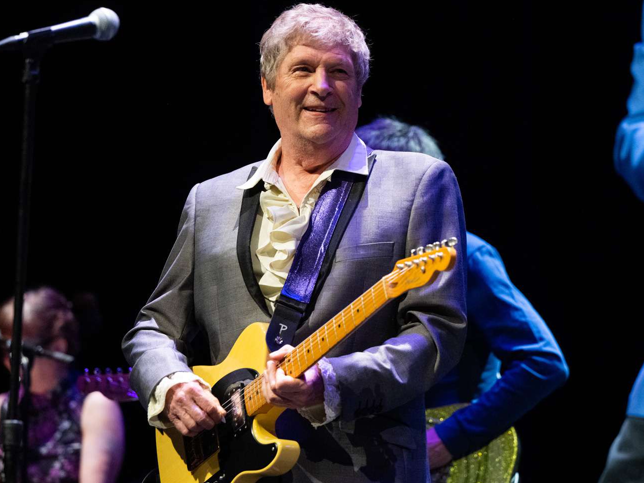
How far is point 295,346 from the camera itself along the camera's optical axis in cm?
524

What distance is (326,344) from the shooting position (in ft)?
15.5

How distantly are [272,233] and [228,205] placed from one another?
38cm

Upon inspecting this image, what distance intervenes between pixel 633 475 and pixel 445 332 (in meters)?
1.62

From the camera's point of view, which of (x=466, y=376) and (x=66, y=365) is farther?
(x=66, y=365)

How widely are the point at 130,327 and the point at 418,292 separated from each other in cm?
613

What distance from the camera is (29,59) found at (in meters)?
5.19

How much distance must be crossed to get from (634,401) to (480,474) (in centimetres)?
404

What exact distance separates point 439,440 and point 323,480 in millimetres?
2431

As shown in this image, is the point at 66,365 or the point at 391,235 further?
the point at 66,365

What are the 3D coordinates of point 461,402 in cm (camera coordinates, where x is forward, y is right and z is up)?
(806, 61, -71)

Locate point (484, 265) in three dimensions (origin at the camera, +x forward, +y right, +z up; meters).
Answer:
(7.93, 0.71, -0.10)

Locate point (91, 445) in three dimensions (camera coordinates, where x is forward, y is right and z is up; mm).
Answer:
(9189, -1159, -1026)

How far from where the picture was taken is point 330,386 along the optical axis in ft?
15.6

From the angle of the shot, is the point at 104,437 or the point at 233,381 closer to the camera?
the point at 233,381

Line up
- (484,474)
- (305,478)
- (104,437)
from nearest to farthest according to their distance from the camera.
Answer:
(305,478) < (484,474) < (104,437)

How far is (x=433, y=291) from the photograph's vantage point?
5.14 meters

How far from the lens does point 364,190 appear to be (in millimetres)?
5605

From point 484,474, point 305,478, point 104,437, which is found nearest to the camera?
point 305,478

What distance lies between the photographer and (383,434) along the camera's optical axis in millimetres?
5094

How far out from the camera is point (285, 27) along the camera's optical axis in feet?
19.5

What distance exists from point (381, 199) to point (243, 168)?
972mm

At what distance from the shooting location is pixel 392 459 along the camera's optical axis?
5.06 m
